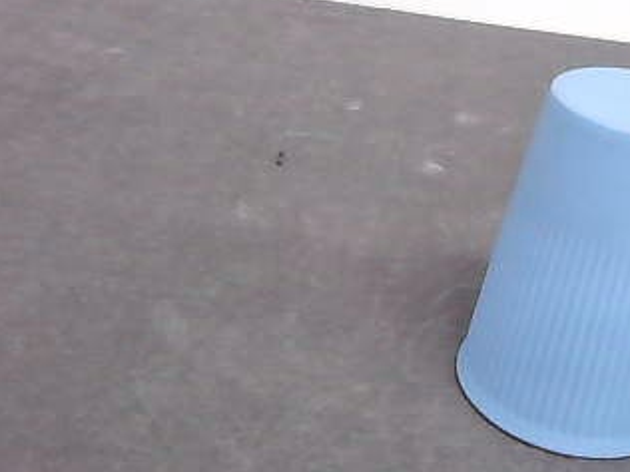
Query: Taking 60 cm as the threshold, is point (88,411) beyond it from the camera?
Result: No
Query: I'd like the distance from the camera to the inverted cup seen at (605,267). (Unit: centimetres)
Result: I'd say 26.0 cm.
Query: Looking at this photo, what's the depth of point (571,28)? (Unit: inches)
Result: Somewhere near 27.4 in.
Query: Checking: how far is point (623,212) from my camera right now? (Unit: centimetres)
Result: Somewhere near 25.2 cm.
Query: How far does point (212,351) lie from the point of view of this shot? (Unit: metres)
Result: Approximately 0.329 m.
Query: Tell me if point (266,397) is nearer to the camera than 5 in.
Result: No
